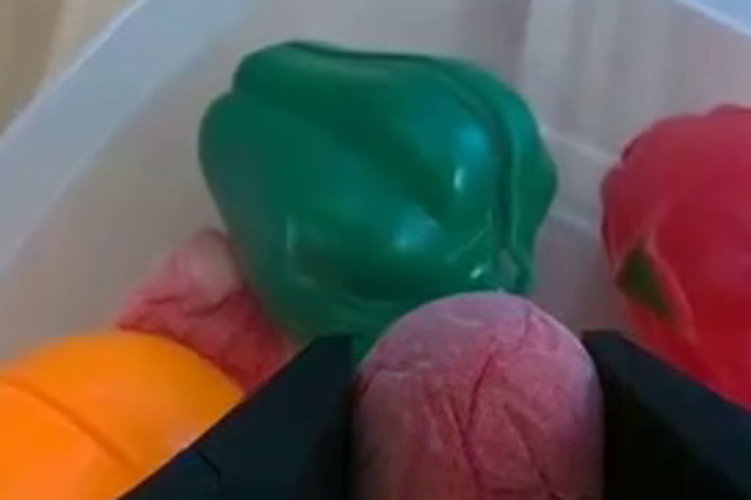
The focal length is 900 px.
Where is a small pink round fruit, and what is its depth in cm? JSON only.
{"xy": [476, 377], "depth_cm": 9.1}
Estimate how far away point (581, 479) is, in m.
0.09
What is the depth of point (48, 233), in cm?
16.6
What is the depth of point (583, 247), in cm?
16.4
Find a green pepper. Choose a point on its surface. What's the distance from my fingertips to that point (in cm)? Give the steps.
Where the fingertips would meet: pixel (481, 372), depth ~ 10.9 cm
Green pepper: pixel (379, 164), depth ~ 12.6 cm
Ahead = object depth - fingertip depth = 12.6 - 10.9 = 1.7 cm
Right of the fingertips ~ -1.3 cm
Down from the fingertips ~ -2.6 cm
Straight-line distance = sqrt(ahead**2 + right**2 + down**2) = sqrt(1.7**2 + (-1.3)**2 + (-2.6)**2) = 3.4 cm
